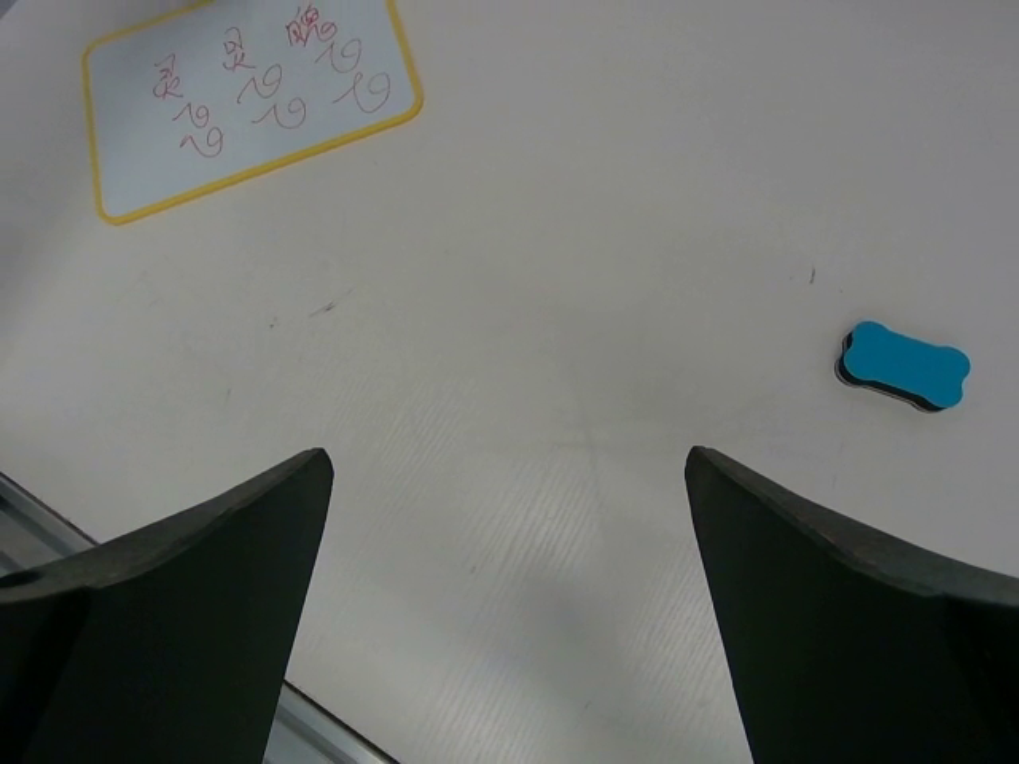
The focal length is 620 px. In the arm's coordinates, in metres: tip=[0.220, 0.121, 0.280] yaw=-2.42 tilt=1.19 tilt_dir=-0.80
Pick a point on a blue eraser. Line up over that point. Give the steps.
Blue eraser: at (921, 373)
Spot straight below the gripper: (564, 540)
Offset right in the image: about 0.229 m
Offset up in the image: about 0.098 m
Image right, in the arm's axes = (cos(yaw), sin(yaw)) = (cos(-2.42), sin(-2.42)) = (-0.751, -0.661)
Image up, in the arm's axes = (-sin(yaw), cos(yaw)) = (0.661, -0.751)
Move = offset right * image right + offset up * image up = 0.229 * (-0.751, -0.661) + 0.098 * (0.661, -0.751) = (-0.107, -0.225) m
Target = tip + move = (0.220, 0.121) + (-0.107, -0.225) = (0.113, -0.104) m
Length of the move = sqrt((-0.107)^2 + (-0.225)^2) = 0.249 m
Lined up before the move (within 0.02 m)? 0.249 >= 0.02, so no
